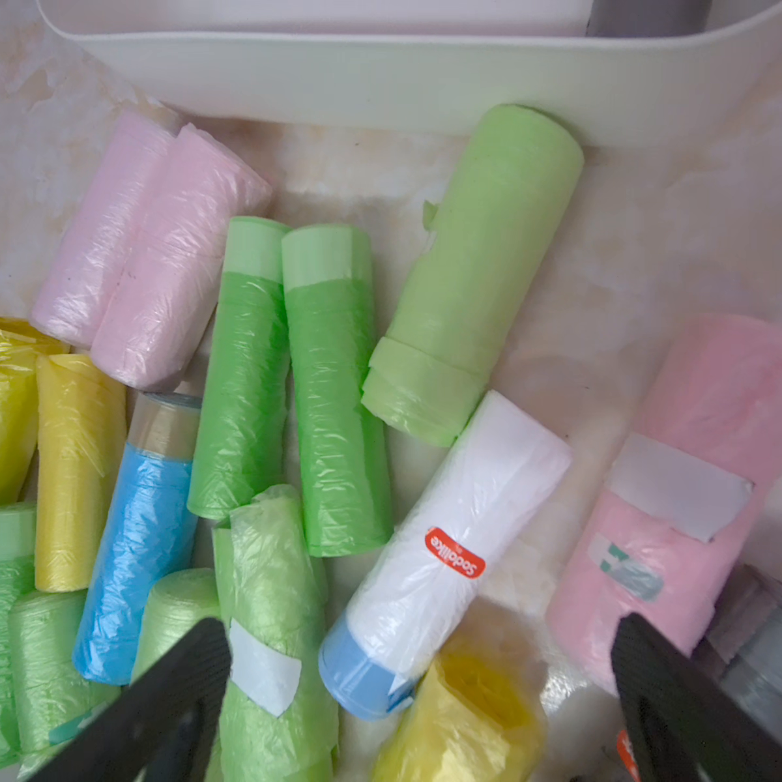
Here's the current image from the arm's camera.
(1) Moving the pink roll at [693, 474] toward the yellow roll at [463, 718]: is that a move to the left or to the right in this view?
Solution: Left
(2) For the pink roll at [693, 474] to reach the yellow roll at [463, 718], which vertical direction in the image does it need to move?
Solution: Down
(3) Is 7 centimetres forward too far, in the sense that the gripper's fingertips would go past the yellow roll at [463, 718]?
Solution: Yep
